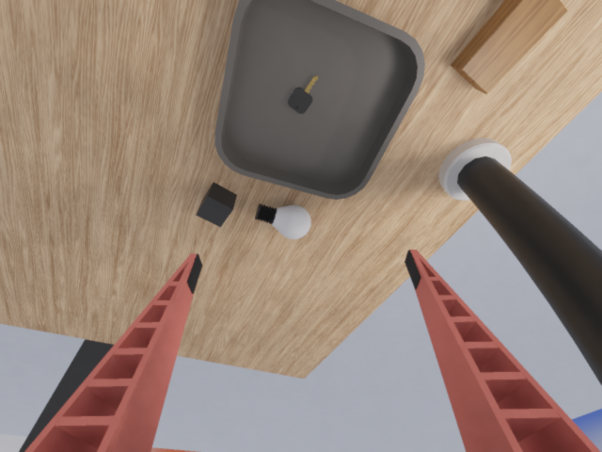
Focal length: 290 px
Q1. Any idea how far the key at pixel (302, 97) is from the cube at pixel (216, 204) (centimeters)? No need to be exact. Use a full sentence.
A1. The actual distance between the key at pixel (302, 97) and the cube at pixel (216, 204) is close to 18 cm.

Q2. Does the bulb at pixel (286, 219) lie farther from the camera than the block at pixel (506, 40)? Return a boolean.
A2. true

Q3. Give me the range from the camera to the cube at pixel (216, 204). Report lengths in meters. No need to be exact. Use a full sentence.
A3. The cube at pixel (216, 204) sits 0.40 m from the camera.

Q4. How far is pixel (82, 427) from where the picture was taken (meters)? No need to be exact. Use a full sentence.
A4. Measured from the camera, pixel (82, 427) is 0.07 m away.

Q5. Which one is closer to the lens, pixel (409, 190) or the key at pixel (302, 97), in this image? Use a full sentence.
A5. When pixel (409, 190) and the key at pixel (302, 97) are compared by distance to the camera, the closer is the key at pixel (302, 97).

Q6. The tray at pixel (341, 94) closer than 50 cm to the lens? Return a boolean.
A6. true

